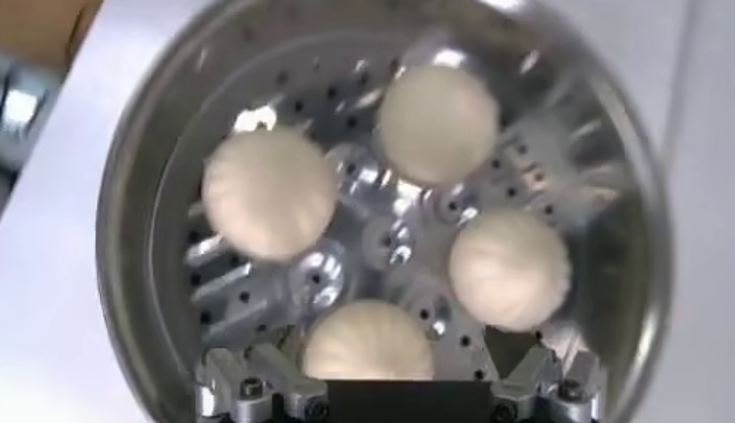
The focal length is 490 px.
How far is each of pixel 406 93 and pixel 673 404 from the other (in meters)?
0.380

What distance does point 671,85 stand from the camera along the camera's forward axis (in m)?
0.571

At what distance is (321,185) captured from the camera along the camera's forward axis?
0.270 m

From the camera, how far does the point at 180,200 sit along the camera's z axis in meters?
0.283

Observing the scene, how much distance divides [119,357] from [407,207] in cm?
18.5

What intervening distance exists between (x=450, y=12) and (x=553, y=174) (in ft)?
0.426

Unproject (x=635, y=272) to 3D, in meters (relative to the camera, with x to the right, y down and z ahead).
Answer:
(0.153, 0.035, 0.275)

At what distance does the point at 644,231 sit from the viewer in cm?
27.3

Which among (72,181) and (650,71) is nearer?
(72,181)

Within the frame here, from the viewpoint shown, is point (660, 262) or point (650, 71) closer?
point (660, 262)

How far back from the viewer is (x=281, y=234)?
0.863 feet

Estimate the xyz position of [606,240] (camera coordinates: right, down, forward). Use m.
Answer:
(0.150, 0.018, 0.303)

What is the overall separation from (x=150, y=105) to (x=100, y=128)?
0.247m

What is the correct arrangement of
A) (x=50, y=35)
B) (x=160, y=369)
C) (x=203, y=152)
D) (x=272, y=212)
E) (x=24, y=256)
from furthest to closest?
1. (x=50, y=35)
2. (x=24, y=256)
3. (x=203, y=152)
4. (x=272, y=212)
5. (x=160, y=369)

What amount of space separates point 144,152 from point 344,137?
4.84 inches

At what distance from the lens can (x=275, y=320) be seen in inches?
11.27

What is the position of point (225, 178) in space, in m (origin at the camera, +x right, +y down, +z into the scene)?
(-0.073, -0.017, 0.253)

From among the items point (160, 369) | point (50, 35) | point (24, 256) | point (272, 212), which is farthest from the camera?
point (50, 35)

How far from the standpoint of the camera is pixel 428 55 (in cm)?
33.5

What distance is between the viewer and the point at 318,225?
27.3cm

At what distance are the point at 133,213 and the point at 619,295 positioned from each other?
0.271 metres

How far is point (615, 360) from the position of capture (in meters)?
0.260

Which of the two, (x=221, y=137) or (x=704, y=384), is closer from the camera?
(x=221, y=137)
